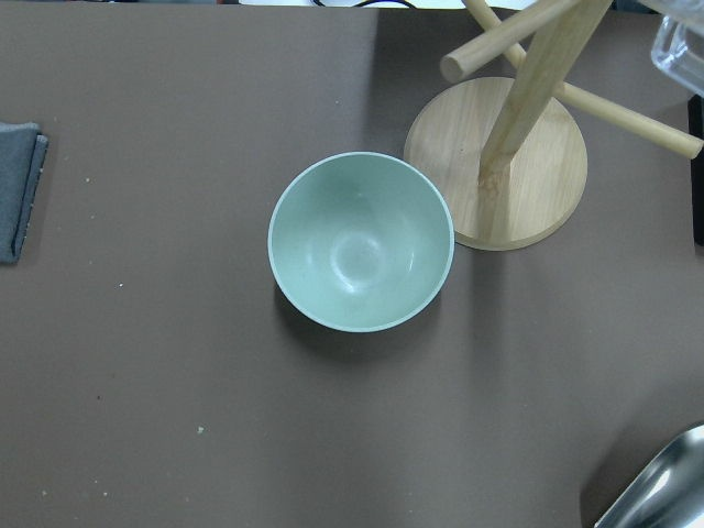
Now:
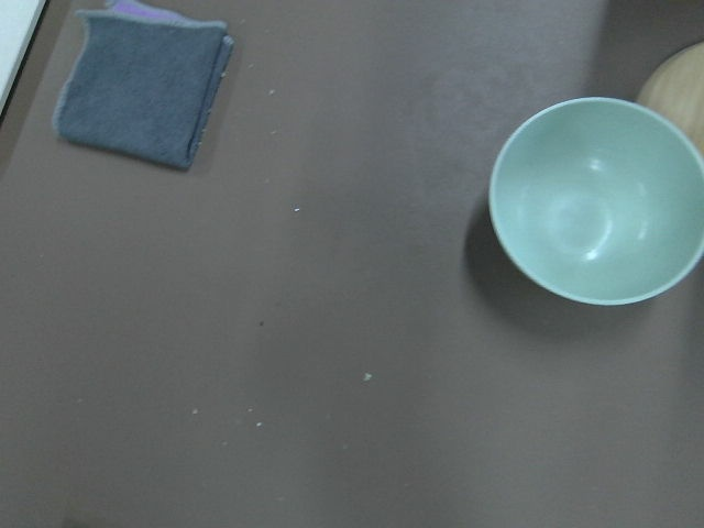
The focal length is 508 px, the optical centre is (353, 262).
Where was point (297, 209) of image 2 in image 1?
[121, 284]
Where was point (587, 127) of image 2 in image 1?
[352, 177]
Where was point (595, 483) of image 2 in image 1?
[412, 490]
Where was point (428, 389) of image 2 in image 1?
[257, 431]
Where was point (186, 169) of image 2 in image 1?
[14, 264]
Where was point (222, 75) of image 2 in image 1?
[40, 170]
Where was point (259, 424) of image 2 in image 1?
[105, 493]
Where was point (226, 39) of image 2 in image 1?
[39, 137]
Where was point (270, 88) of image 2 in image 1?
[85, 177]
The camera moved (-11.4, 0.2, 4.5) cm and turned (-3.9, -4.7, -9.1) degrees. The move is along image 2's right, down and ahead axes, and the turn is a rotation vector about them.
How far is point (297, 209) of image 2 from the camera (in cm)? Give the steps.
Same point in image 1: (121, 284)
Lens distortion: small
With the camera's turn undone = (121, 284) rotated by (3.9, 4.7, 9.1) degrees = (171, 217)
Disparity in x = 171 - 297 = -126 px
Pixels from centre = 171 - 353 = -182 px
Depth = (focal length * move right - pixels from centre * move ahead) / disparity = (508 * (-11.4) - (-182) * 4.5) / (-126) = (-5791.2 - (-819)) / (-126) = -4972.2 / (-126) = 39.5 cm
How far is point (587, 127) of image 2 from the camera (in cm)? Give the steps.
Same point in image 1: (352, 177)
Lens distortion: small
With the camera's turn undone = (352, 177) rotated by (3.9, 4.7, 9.1) degrees = (410, 145)
Disparity in x = 410 - 587 = -177 px
Pixels from centre = 410 - 353 = 57 px
Depth = (focal length * move right - pixels from centre * move ahead) / disparity = (508 * (-11.4) - 57 * 4.5) / (-177) = (-5791.2 - 256.5) / (-177) = -6047.7 / (-177) = 34.2 cm
